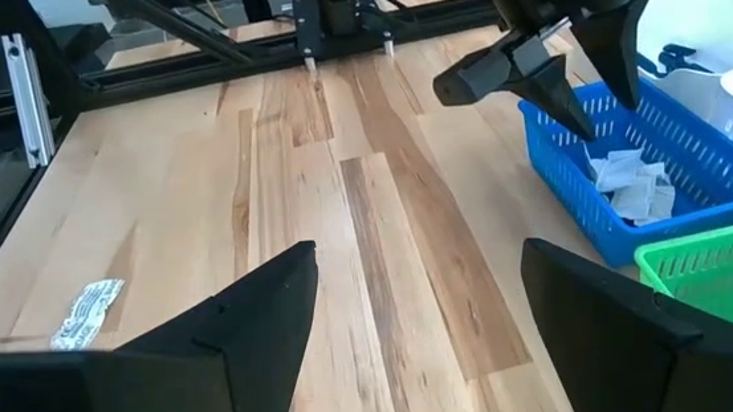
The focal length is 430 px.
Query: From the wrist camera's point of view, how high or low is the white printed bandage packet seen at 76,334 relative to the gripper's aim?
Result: Down by 15.4 cm
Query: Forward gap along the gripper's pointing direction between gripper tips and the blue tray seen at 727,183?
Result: ~18.1 cm
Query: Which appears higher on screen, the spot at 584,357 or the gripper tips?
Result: The gripper tips
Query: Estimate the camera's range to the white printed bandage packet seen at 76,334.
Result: ~30.4 cm
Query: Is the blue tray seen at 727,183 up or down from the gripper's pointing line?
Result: Down
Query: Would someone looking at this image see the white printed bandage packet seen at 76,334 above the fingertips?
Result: No
